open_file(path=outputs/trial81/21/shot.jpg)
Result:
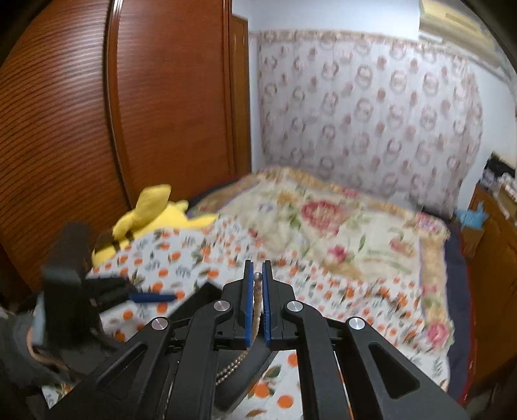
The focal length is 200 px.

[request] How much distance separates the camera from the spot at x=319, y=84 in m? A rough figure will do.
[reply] 1.5 m.
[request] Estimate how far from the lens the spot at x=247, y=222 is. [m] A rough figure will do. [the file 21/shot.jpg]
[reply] 0.9 m.
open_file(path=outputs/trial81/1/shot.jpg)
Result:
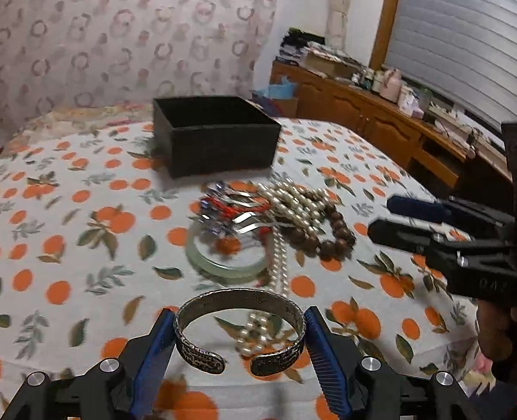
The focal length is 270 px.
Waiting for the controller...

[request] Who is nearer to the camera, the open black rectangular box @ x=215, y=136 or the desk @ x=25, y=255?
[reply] The desk.
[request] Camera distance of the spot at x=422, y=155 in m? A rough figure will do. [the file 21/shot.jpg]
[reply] 1.2 m.
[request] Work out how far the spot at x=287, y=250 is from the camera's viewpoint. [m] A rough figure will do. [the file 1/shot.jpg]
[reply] 0.2 m.
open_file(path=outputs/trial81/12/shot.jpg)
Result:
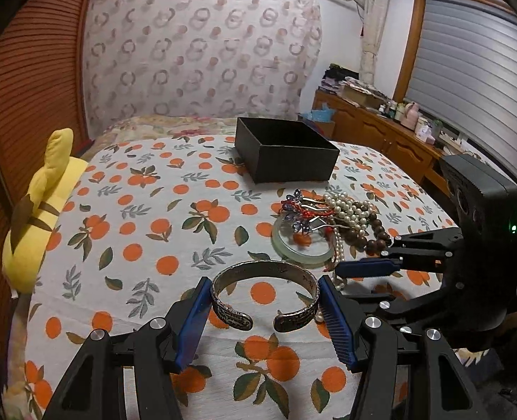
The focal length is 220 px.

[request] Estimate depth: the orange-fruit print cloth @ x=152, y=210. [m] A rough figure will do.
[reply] 0.2 m.
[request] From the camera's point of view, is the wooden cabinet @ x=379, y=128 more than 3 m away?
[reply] No.
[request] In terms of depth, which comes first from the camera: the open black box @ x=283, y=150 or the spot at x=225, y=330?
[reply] The spot at x=225, y=330.
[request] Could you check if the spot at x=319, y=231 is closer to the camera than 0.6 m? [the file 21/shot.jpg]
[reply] No.
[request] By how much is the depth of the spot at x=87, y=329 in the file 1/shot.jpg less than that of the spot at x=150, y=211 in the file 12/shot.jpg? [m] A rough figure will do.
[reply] 0.1 m.
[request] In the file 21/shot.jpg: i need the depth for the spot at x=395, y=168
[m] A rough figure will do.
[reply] 1.5 m.
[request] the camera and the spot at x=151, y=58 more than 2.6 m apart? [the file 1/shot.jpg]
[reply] No.
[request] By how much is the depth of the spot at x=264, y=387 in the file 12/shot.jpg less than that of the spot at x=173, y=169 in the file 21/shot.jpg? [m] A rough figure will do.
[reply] 0.8 m.
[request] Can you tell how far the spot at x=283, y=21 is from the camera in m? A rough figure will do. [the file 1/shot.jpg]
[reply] 1.9 m.
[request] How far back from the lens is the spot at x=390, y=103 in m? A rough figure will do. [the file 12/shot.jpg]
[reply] 1.6 m.
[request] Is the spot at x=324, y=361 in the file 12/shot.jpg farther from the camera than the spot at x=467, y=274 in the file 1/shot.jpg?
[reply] Yes.
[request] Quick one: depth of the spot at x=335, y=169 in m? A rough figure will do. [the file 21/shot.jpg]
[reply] 1.9 m.
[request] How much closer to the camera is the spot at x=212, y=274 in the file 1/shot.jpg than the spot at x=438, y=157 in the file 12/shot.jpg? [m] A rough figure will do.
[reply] 0.8 m.
